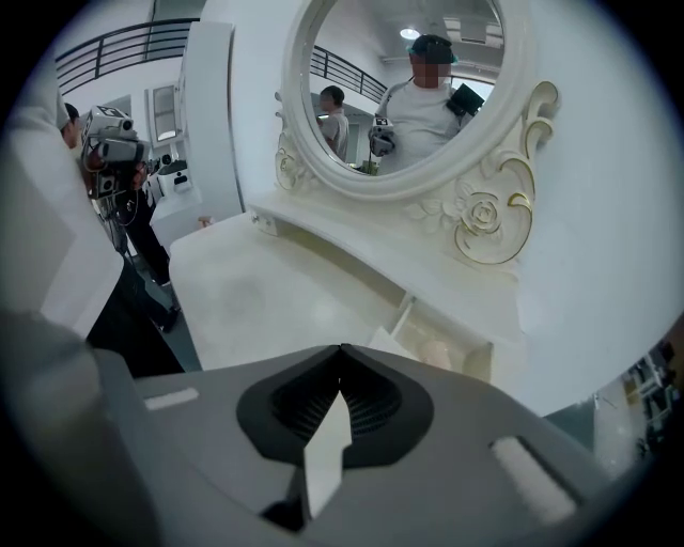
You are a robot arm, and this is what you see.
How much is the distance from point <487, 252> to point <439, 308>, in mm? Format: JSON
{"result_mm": 139}
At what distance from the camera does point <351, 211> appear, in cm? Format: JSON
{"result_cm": 36.9}
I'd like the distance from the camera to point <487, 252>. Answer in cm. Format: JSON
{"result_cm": 21.4}
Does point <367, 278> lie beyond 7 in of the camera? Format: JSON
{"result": true}
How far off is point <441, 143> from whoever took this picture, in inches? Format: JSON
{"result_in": 8.0}
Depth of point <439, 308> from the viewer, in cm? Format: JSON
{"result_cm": 19.3}
